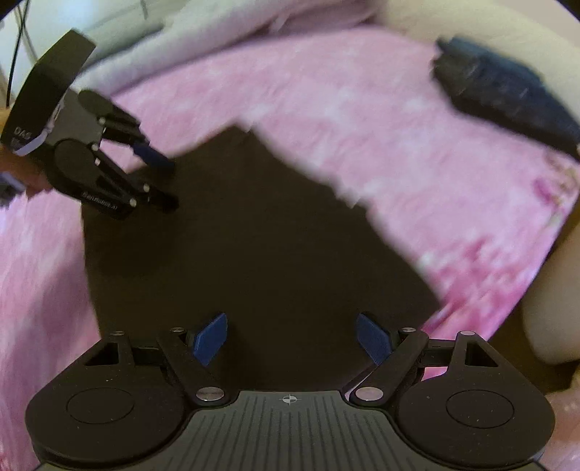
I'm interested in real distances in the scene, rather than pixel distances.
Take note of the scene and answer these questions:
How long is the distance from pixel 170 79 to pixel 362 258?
60.3 centimetres

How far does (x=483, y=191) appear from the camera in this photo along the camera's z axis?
25.2cm

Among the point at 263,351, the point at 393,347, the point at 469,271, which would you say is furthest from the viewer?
the point at 469,271

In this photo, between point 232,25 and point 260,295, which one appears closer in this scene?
point 260,295

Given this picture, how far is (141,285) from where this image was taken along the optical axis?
19.9 cm

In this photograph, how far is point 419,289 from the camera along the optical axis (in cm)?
19.0

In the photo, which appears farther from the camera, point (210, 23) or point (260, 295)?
point (210, 23)

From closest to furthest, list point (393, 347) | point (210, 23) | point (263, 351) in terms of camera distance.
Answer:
point (393, 347) < point (263, 351) < point (210, 23)

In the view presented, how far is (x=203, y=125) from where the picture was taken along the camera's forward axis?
35.7 cm

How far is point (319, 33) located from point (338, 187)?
682 mm

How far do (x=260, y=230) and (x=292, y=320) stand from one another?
85 mm

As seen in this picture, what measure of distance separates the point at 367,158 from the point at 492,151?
21.4 centimetres

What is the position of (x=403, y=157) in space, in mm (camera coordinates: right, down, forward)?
(138, -110, 287)

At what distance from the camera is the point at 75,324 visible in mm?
202

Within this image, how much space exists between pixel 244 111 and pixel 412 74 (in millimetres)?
368

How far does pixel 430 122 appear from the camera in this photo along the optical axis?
1.082ft

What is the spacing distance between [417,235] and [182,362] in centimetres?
22.0

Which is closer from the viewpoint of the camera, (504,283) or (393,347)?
(393,347)

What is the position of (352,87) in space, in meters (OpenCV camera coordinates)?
(0.114, -0.279, 0.395)

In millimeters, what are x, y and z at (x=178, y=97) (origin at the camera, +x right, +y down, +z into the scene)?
(-208, -293, 430)

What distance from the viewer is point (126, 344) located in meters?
0.075

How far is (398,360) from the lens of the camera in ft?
0.233

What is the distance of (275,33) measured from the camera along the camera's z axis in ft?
1.912
